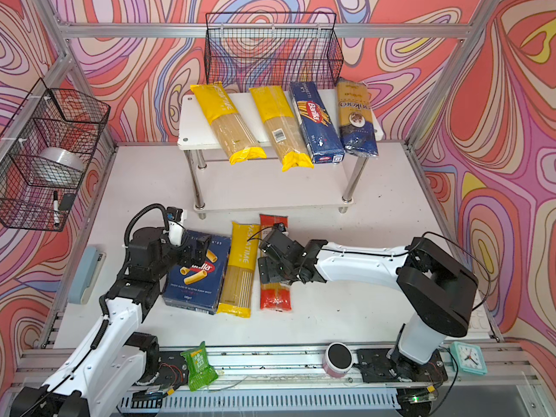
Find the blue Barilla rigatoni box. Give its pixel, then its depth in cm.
(199, 288), 80.8 cm
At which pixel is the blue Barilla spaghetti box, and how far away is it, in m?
(326, 148), 0.693 m
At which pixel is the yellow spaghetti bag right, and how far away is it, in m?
(284, 134), 0.724 m
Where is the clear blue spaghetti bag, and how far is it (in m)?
(356, 124), 0.755 m
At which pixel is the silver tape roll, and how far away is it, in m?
(56, 166), 0.706 m
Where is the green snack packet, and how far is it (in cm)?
(200, 373), 72.9 cm
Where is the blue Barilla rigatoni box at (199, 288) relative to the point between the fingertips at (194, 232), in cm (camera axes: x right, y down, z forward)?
1.7, 13.5, -3.7
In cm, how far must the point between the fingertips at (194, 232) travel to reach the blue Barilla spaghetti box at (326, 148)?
41.0
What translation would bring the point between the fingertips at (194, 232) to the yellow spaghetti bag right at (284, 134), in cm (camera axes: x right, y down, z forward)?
22.7, -25.0, -12.1
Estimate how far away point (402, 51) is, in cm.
100.7
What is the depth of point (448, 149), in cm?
106.9
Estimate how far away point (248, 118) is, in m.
0.809
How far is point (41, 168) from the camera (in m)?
0.723
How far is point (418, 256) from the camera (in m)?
0.518
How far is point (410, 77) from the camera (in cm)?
107.7
